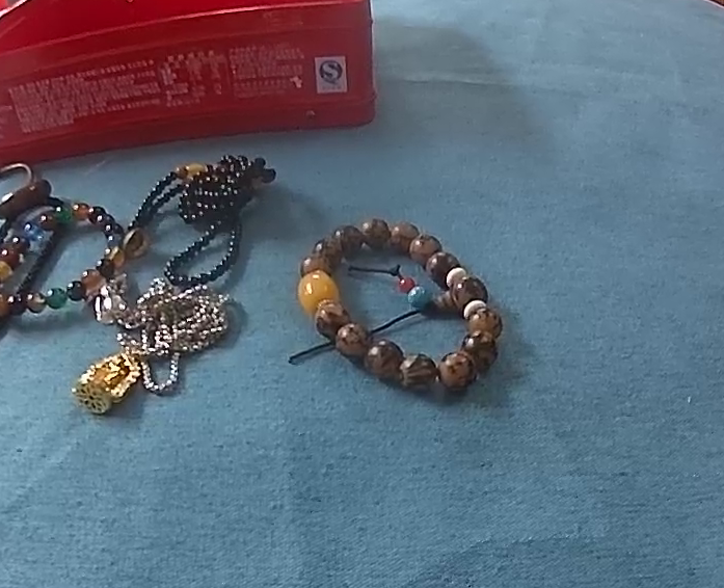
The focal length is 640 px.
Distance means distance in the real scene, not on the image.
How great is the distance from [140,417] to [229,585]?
62 millimetres

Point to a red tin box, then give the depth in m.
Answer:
(158, 73), 0.293 m

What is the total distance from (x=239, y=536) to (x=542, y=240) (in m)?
0.164

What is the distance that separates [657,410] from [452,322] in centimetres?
7.2

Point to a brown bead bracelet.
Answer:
[400,306]

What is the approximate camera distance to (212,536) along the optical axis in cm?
14.9

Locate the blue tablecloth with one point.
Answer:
(687, 351)

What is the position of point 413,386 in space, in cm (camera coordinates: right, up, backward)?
(1.5, -2.7, -18.7)

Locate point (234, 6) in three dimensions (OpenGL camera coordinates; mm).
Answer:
(-93, 239, -478)

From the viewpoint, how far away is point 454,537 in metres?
0.150

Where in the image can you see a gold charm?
[105,382]

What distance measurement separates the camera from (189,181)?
0.255 metres

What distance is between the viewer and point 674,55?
0.478m

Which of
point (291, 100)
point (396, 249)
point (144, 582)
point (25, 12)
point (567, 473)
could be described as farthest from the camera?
point (25, 12)

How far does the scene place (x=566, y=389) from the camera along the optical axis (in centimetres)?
18.9

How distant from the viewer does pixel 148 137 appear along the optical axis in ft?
1.030

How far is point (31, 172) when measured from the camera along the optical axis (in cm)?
29.6

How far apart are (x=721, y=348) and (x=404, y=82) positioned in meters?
0.240

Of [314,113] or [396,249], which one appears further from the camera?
[314,113]

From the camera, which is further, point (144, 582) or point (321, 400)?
point (321, 400)

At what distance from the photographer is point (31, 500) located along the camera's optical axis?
0.154 meters
